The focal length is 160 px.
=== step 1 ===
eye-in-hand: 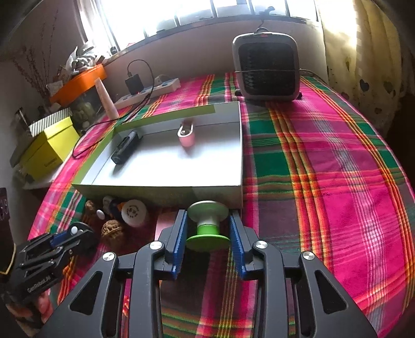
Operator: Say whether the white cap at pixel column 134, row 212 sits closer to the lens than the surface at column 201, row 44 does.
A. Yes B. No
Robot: A.
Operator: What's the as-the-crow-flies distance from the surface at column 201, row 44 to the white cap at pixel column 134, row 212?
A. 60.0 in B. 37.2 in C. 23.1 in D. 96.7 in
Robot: C.
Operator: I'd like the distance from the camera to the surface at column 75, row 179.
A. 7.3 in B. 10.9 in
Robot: A.
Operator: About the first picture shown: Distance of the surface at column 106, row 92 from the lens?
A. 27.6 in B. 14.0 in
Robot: B.
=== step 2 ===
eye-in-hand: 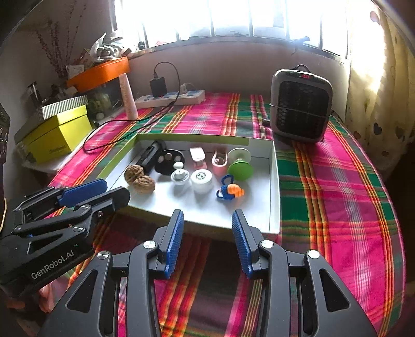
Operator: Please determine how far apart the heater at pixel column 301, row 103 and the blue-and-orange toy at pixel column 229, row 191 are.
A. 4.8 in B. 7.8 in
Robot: B.
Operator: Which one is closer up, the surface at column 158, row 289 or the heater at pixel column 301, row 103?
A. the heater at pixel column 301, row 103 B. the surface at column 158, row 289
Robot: B.
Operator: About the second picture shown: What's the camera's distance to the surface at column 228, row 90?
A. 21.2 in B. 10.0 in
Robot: A.
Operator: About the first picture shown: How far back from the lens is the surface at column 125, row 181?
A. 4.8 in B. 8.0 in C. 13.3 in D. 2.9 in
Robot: B.
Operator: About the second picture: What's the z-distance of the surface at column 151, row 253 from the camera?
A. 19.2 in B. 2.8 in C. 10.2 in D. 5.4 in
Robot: B.
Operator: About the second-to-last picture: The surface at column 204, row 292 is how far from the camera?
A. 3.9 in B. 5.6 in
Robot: A.
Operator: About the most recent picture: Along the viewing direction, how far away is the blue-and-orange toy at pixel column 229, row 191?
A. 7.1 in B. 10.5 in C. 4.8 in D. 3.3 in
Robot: A.
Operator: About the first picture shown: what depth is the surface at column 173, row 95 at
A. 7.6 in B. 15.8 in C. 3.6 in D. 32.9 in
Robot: B.
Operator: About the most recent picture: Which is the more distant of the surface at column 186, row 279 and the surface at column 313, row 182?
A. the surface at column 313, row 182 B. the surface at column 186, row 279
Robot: A.
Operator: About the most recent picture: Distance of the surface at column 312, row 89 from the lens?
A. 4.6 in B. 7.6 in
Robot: B.
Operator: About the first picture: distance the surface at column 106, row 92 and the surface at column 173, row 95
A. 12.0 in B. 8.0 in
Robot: B.
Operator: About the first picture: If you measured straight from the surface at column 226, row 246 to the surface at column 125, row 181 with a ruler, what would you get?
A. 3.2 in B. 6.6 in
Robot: B.
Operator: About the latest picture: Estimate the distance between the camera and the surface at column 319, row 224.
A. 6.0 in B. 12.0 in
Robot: A.
